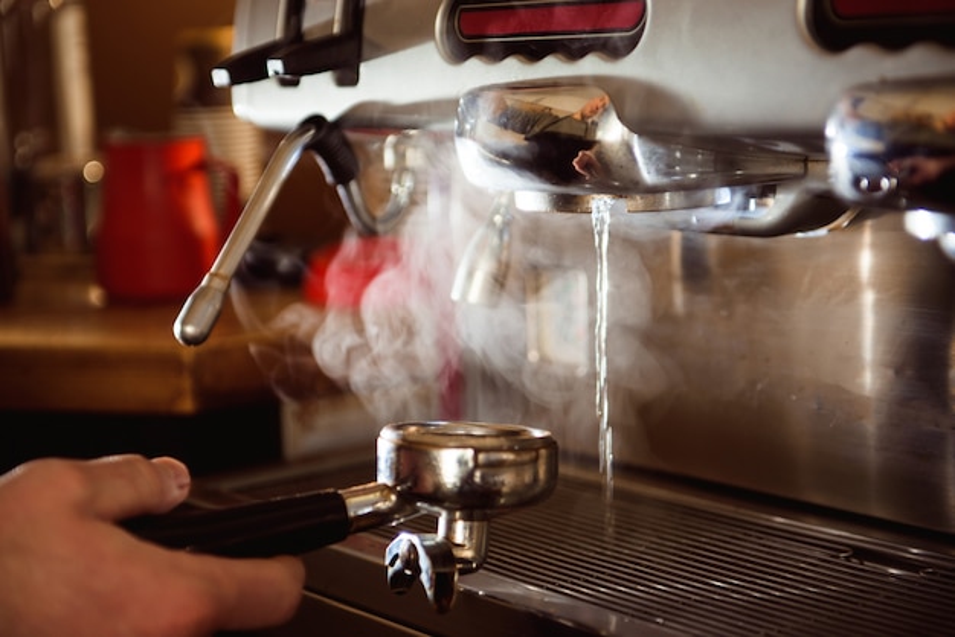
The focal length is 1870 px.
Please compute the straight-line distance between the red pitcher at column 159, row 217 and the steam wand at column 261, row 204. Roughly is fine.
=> Approximately 0.58 m.
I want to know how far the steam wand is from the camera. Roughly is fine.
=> Approximately 0.92 m.
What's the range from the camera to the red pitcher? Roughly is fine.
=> Approximately 1.48 m.
